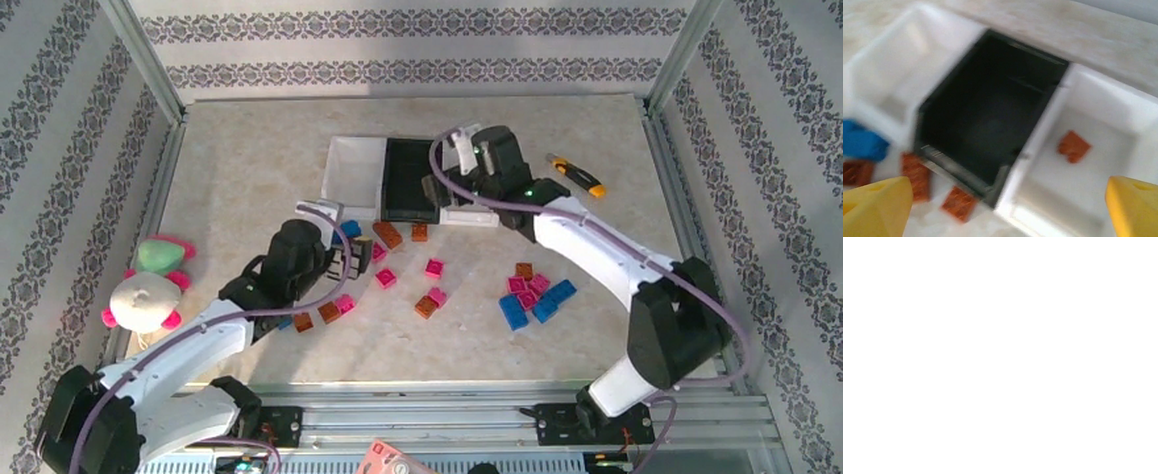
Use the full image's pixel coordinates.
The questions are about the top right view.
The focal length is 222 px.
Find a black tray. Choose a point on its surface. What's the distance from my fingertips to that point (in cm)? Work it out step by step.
Where the fingertips would meet: at (1009, 187), depth ≈ 9.3 cm
Black tray: at (986, 119), depth ≈ 30.9 cm
Forward = object depth - fingertip depth = 30.9 - 9.3 = 21.6 cm
Right of the fingertips ≈ -3.1 cm
Down from the fingertips ≈ -1.4 cm
Distance = √(forward² + right² + down²) = √(21.6² + (-3.1)² + (-1.4)²) = 21.9 cm
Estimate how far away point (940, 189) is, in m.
0.273
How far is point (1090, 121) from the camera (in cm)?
29.9
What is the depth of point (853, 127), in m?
0.288
